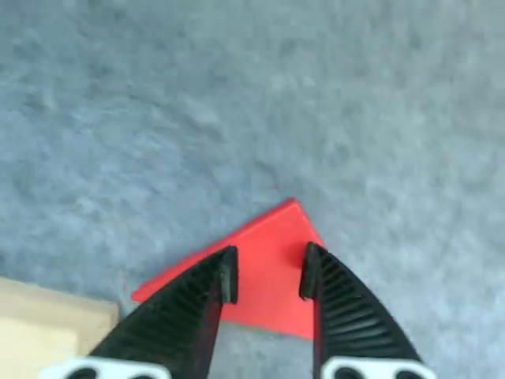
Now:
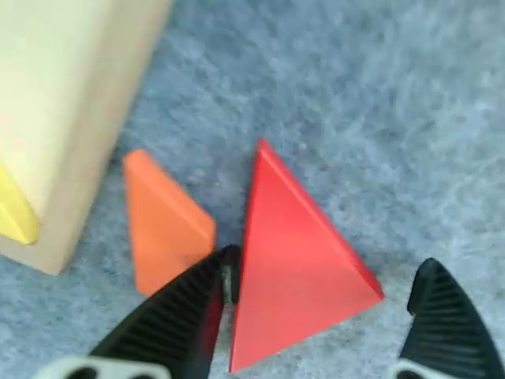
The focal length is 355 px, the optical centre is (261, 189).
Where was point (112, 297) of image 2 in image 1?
out of view
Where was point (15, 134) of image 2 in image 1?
out of view
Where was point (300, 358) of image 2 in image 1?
out of view
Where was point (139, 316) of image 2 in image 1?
on the gripper
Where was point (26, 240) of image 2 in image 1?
out of view
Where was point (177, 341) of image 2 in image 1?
on the gripper
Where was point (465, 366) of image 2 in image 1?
on the gripper
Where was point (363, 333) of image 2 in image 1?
out of view
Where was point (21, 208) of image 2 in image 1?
out of view
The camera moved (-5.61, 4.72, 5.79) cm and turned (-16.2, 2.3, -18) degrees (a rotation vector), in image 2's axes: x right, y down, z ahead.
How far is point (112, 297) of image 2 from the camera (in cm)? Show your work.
Same point in image 1: out of view, so can't triangulate
Estimated depth ~ 13.4 cm
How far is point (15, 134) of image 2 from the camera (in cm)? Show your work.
Same point in image 1: out of view, so can't triangulate
Estimated depth ~ 10.5 cm
